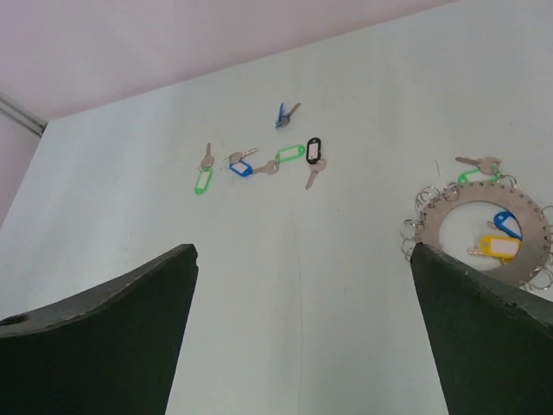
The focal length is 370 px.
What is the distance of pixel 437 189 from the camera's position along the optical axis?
17.74 inches

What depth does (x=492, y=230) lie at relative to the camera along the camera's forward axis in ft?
1.329

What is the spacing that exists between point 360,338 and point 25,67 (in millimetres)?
844

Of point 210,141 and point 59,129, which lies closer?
point 210,141

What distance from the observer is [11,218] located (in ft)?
2.655

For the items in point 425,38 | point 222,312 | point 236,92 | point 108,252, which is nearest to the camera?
point 222,312

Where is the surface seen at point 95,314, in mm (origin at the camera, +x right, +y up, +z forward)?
(-38, -23, 82)

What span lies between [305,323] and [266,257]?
108 millimetres

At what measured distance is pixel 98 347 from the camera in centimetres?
8.2

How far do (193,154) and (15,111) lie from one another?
21.28 inches

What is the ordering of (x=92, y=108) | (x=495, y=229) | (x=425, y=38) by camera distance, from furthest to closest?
(x=92, y=108), (x=425, y=38), (x=495, y=229)

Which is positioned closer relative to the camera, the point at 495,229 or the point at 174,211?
the point at 495,229

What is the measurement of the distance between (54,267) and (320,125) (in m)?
0.526

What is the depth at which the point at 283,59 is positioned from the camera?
2.257 feet

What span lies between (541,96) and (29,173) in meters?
0.979

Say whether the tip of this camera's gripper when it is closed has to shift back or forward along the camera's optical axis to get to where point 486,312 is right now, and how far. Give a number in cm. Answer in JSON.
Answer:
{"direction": "back", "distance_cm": 6.5}

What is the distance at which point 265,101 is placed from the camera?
0.655 m

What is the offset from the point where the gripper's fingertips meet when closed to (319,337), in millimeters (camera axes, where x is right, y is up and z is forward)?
(39, -135, 284)

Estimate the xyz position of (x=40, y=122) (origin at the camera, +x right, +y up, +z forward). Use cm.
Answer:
(-57.8, 20.9, 95.5)

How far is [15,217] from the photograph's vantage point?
80.3 cm

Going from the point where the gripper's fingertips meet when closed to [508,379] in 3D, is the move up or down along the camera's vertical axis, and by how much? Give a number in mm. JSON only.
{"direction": "down", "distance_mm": 19}

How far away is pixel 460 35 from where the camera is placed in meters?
0.547

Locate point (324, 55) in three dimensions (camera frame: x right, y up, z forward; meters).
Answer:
(0.085, 0.266, 0.648)

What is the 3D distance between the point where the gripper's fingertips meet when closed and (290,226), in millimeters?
371

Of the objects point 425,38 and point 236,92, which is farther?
point 236,92

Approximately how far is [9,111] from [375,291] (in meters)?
0.932

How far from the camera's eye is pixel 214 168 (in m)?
0.632
